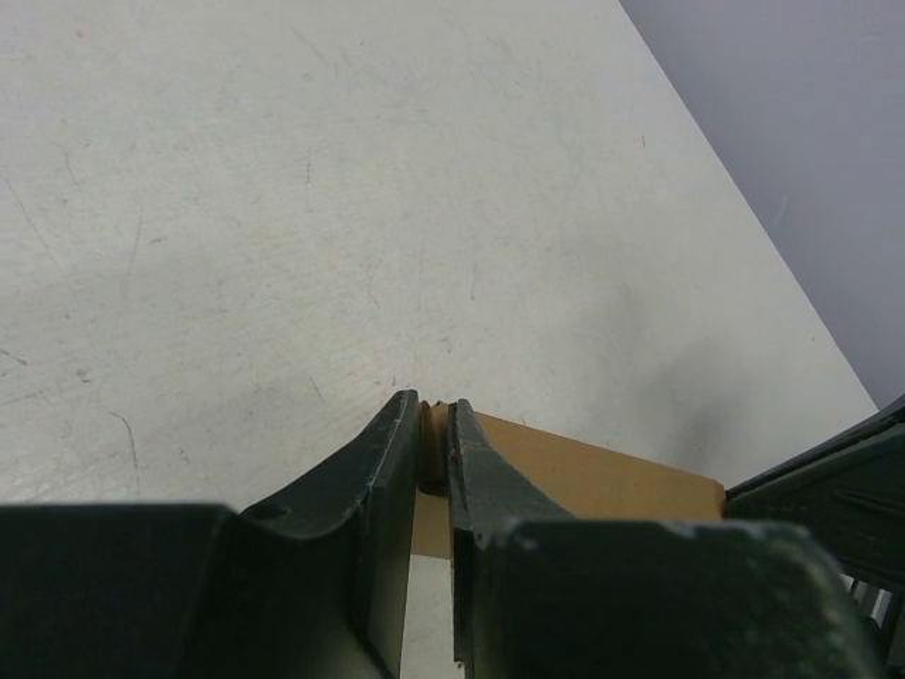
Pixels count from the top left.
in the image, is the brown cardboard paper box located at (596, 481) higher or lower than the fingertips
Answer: lower
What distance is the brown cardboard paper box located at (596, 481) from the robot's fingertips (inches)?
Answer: 2.5 inches
